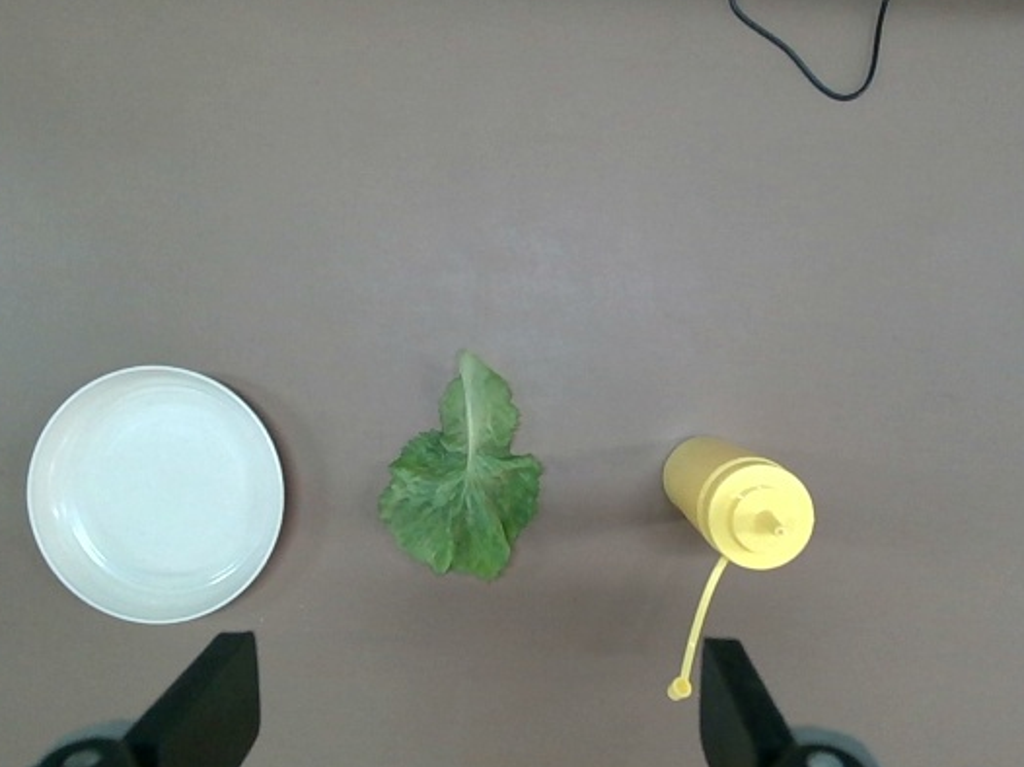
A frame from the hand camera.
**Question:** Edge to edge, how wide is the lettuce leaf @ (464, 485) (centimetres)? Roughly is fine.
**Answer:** Approx. 11 centimetres.

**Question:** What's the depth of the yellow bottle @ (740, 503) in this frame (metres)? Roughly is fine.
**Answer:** Approx. 0.42 metres.

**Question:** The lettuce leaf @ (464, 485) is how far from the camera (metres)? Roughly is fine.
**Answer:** Approx. 0.58 metres.

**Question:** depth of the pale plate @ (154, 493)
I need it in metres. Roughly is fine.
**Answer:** Approx. 0.59 metres.

